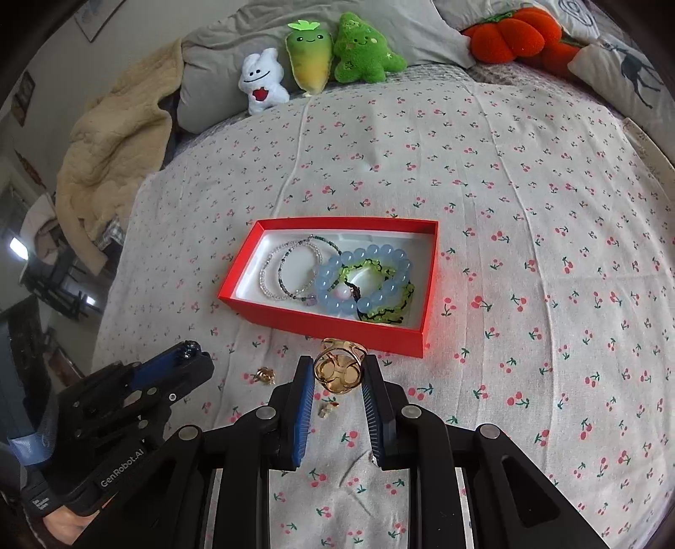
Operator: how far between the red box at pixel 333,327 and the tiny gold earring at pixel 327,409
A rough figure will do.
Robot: 3 inches
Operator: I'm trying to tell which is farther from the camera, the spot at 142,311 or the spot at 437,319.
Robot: the spot at 142,311
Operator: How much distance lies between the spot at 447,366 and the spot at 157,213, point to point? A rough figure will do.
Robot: 26 inches
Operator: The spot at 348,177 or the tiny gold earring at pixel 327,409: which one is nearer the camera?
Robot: the tiny gold earring at pixel 327,409
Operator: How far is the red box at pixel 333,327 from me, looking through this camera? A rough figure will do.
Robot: 7 inches
